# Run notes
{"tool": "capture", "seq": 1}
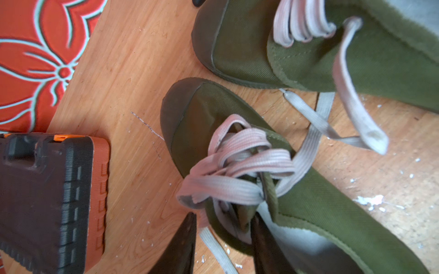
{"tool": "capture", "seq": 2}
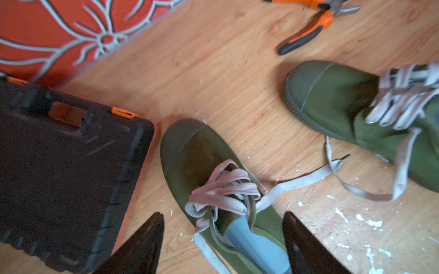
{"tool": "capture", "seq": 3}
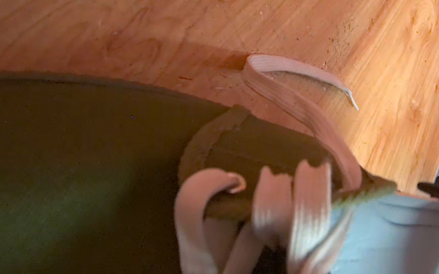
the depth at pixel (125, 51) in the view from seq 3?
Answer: 5.9 inches
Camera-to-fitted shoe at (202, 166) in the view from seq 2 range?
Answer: 7.6 inches
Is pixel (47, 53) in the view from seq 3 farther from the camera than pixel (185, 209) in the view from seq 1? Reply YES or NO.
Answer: NO
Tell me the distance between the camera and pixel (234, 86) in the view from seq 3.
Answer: 7.4 inches
